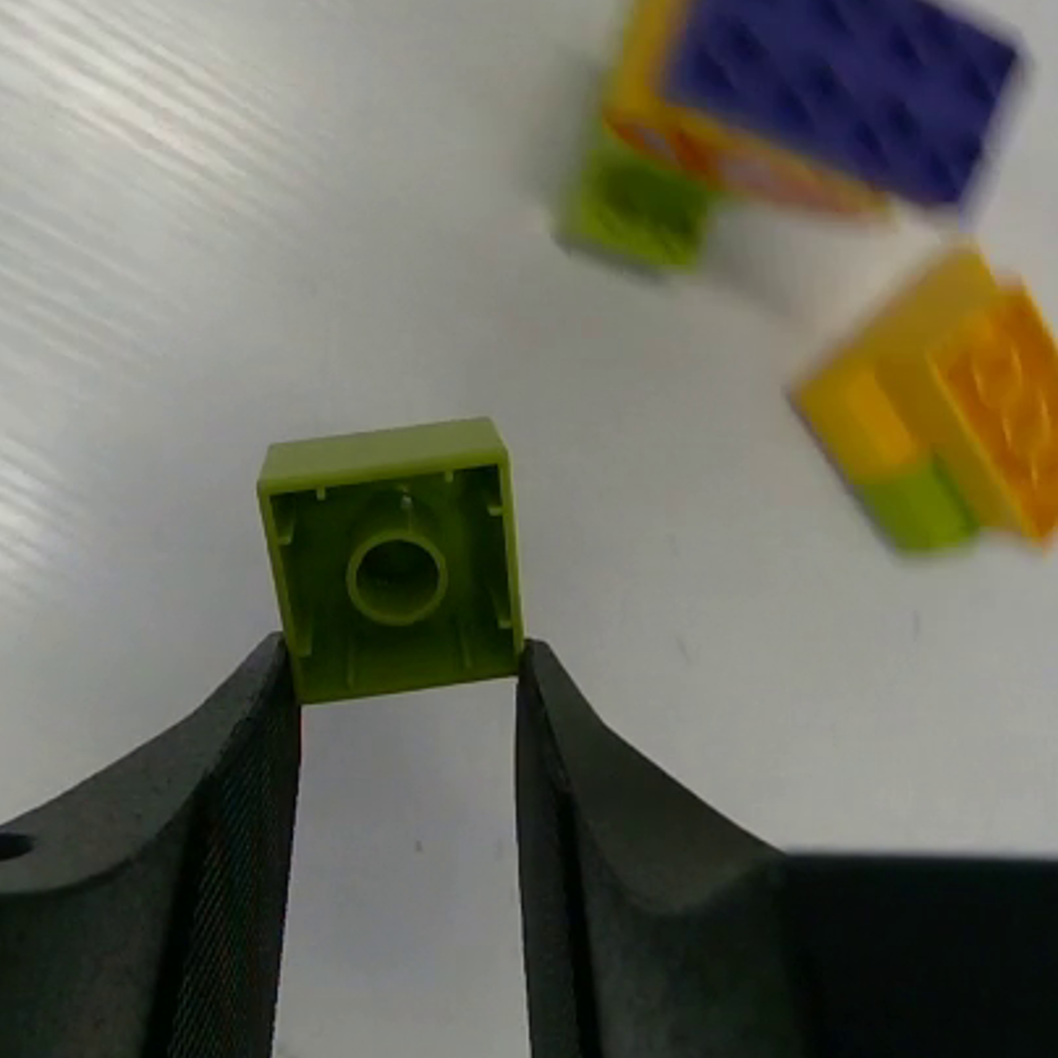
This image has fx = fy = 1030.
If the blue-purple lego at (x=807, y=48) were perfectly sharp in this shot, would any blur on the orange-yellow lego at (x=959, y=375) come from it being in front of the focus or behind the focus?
behind the focus
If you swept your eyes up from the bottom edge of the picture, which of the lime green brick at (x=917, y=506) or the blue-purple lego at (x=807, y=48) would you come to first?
the lime green brick
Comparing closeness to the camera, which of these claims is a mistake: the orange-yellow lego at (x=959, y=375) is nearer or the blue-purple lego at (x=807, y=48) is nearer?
the orange-yellow lego is nearer
